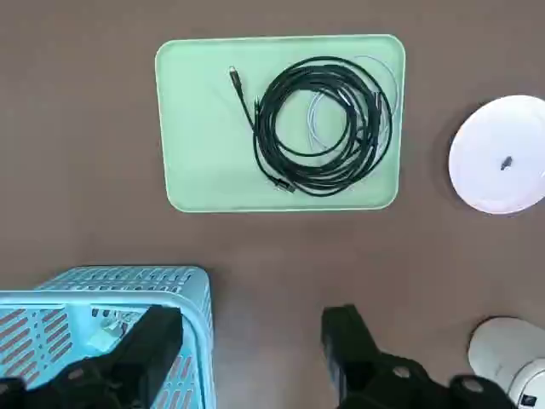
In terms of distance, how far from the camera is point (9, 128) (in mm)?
531

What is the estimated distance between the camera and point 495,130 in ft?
1.686

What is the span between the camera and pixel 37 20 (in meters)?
0.494

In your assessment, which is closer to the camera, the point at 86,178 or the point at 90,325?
the point at 86,178

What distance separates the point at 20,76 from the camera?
512 mm

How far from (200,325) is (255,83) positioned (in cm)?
35.9

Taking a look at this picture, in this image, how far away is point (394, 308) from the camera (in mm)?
590

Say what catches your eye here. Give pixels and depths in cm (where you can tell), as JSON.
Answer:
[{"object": "pink plate", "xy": [501, 152], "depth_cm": 52.3}, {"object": "black coiled cable", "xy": [320, 128]}, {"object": "blue basket", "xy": [128, 275], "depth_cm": 52.4}, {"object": "green tray", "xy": [205, 152], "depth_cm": 53.4}, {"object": "white cylinder-shaped container", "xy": [501, 345], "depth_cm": 53.0}]

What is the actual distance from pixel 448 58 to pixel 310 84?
0.214 metres

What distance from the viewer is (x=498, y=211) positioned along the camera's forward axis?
0.536 metres

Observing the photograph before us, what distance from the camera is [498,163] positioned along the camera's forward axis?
0.527 m

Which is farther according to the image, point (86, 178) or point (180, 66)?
point (86, 178)

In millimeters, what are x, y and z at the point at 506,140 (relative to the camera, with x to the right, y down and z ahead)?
(367, -108, 518)

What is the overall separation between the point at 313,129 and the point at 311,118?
0.019 meters

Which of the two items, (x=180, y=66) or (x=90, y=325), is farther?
(x=90, y=325)

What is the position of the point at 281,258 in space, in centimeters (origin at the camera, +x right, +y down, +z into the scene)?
(1.1, 8.8, 57.2)

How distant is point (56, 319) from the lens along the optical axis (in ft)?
1.841

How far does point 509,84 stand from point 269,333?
571mm
